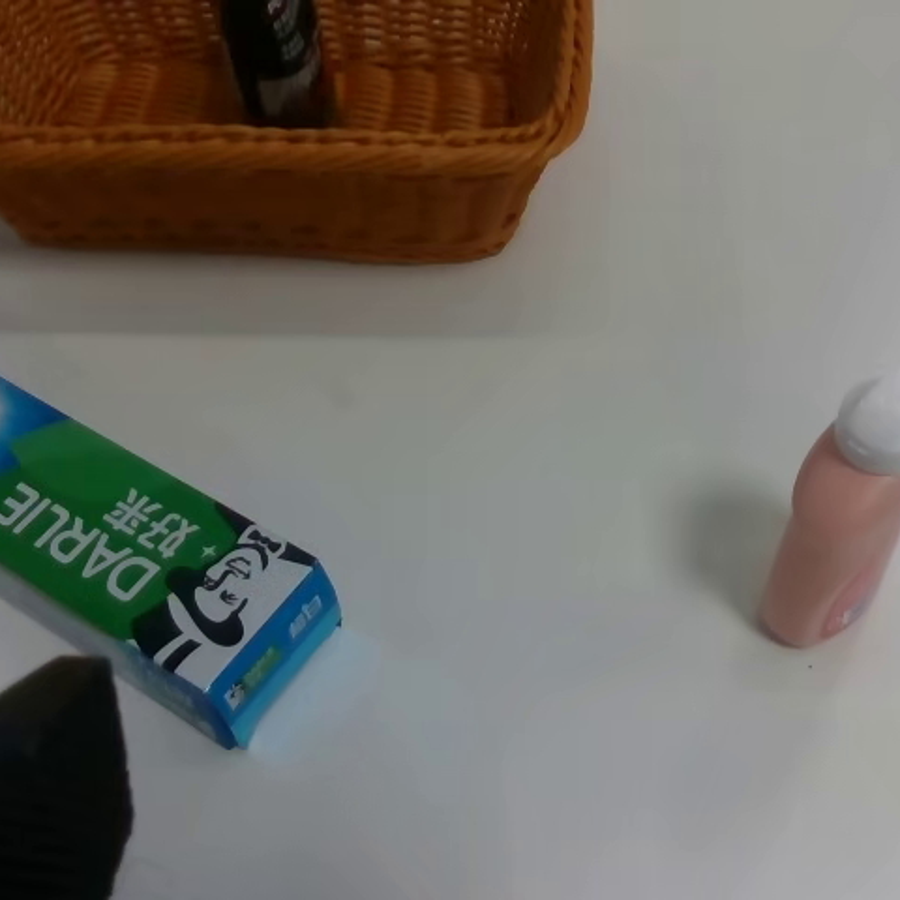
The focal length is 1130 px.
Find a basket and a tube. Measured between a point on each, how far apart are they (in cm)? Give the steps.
Basket: at (261, 195), depth ~ 45.9 cm
Tube: at (272, 47), depth ~ 47.6 cm
Gap across the image ~ 6.5 cm
Depth gap = 47.6 - 45.9 = 1.7 cm
Distance = sqrt(gap across the image**2 + depth gap**2) = sqrt(6.5**2 + 1.7**2) = 6.7 cm
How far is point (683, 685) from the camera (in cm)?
39.1
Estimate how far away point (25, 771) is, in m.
0.097
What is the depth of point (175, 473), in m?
0.445
